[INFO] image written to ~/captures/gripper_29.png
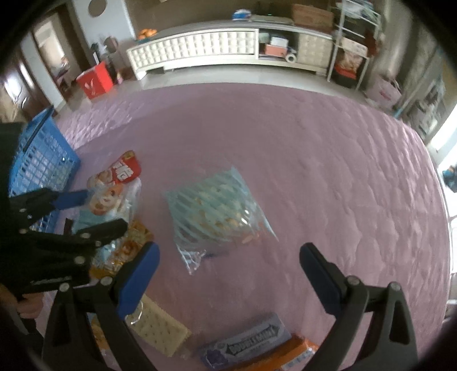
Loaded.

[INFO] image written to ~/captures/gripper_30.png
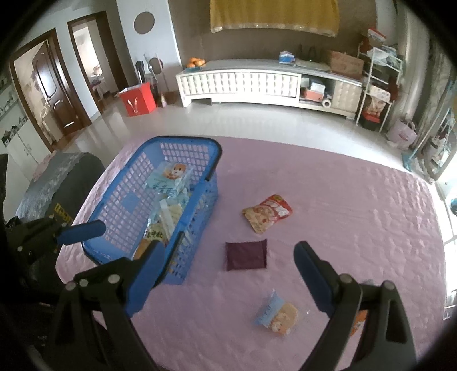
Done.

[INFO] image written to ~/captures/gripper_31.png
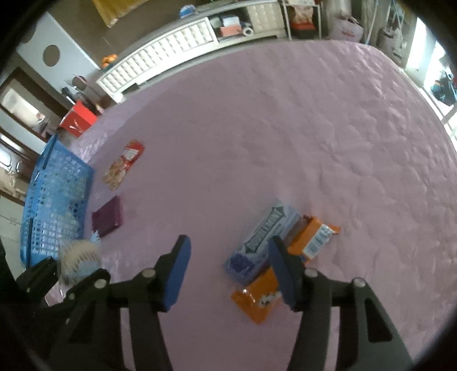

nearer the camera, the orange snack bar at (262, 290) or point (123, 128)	the orange snack bar at (262, 290)
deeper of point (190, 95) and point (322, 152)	point (190, 95)
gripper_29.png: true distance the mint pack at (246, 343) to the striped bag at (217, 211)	4.6 inches
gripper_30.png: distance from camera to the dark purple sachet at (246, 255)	11.1 inches
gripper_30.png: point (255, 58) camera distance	50.5 inches
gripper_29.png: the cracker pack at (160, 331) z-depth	4.3 inches
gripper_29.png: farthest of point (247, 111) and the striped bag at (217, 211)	point (247, 111)
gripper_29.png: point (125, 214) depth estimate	5.6 inches
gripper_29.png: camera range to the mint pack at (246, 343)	4.1 inches
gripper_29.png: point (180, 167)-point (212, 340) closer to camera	point (212, 340)
